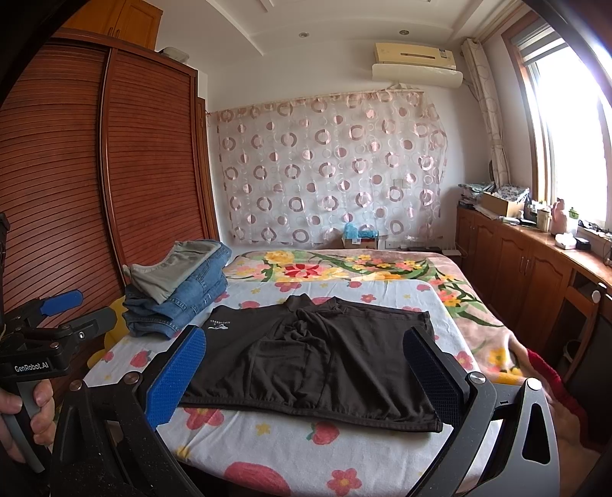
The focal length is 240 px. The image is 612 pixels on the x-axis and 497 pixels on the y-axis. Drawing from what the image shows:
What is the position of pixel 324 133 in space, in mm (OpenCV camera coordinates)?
(187, -1197, 1981)

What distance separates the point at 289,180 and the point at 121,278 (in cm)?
173.5

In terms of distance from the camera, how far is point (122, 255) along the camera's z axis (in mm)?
858

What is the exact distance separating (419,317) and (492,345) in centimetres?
40.5

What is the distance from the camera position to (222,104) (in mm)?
2063

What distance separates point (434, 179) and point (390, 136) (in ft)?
1.819

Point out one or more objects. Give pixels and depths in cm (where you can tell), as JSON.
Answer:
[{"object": "flowered bed", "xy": [344, 455], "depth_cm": 15.5}, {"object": "wardrobe", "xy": [96, 172]}]

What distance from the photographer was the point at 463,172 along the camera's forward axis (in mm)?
1780

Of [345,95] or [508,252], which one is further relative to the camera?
[345,95]

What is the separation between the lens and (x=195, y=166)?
1353 mm

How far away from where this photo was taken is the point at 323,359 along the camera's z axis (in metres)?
0.269

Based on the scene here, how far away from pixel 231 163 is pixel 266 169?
1.288ft

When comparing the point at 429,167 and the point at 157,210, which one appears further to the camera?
the point at 429,167

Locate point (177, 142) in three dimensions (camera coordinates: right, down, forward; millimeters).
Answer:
(-749, -719, 1156)

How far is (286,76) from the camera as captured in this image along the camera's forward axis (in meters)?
1.849

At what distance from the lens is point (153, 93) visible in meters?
0.859

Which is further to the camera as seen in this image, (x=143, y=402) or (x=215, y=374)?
(x=215, y=374)

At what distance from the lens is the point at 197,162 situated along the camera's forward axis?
1368 mm
